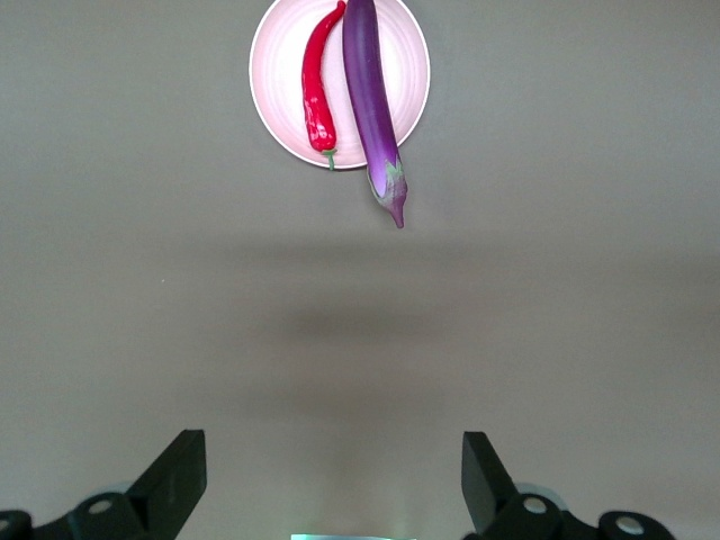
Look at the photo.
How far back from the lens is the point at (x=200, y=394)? 592 millimeters
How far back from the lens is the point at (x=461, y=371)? 584 millimeters
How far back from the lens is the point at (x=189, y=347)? 576 millimeters
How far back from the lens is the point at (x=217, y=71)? 493 millimeters
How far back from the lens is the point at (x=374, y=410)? 597 millimeters
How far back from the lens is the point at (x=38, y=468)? 622 millimeters
